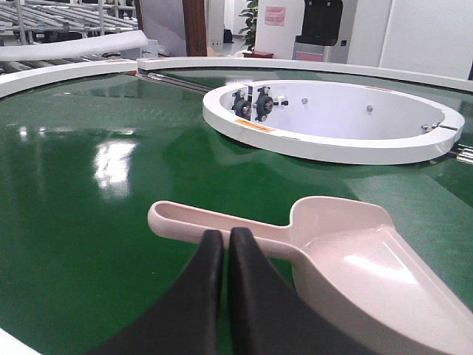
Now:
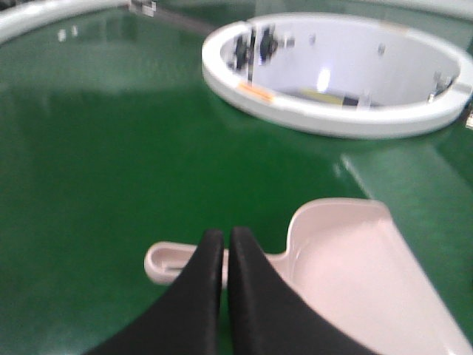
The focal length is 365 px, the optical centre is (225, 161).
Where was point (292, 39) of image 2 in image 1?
[285, 100]
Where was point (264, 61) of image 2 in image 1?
[260, 117]
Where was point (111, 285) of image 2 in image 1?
[107, 274]
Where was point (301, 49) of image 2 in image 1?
[295, 107]
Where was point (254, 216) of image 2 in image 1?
hidden
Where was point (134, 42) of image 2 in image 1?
[140, 96]
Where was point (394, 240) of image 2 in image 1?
[398, 243]
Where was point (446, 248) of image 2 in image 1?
[452, 250]
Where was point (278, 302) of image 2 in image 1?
on the gripper
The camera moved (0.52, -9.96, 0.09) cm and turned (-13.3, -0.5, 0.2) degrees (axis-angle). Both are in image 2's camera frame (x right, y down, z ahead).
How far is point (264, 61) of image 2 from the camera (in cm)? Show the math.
Match in image 1: (260, 117)
Lens distortion: small
With the camera's turn undone = (260, 117) rotated by (13.3, 0.5, -0.2) degrees = (265, 27)
Shift in y = 27 - 61 = -34 px
Pixels from centre = 27 - 161 = -134 px
Depth = (focal length * move down - pixels from centre * move ahead) / shift = (365 * (-9.96) - (-134) * 0.09) / (-34) = (-3635.4 - (-12.06)) / (-34) = -3623.34 / (-34) = 106.6 cm
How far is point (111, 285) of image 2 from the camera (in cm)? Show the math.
Match in image 1: (107, 274)
Lens distortion: small
With the camera's turn undone = (107, 274) rotated by (13.3, 0.5, -0.2) degrees = (116, 186)
Shift in y = 186 - 285 = -99 px
Pixels from centre = 186 - 161 = 25 px
Depth = (focal length * move down - pixels from centre * move ahead) / shift = (365 * (-9.96) - 25 * 0.09) / (-99) = (-3635.4 - 2.25) / (-99) = -3637.65 / (-99) = 36.7 cm
